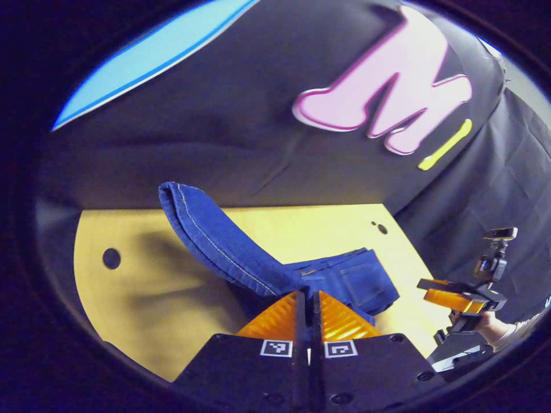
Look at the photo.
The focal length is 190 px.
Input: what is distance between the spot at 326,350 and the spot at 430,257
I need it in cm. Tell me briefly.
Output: Straight line: 93.7 cm.
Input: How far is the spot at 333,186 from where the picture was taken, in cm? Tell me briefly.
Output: 41.4 cm from the camera.
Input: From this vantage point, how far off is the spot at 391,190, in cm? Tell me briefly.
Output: 51.8 cm.
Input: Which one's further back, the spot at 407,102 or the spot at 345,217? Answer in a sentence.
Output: The spot at 345,217 is further.
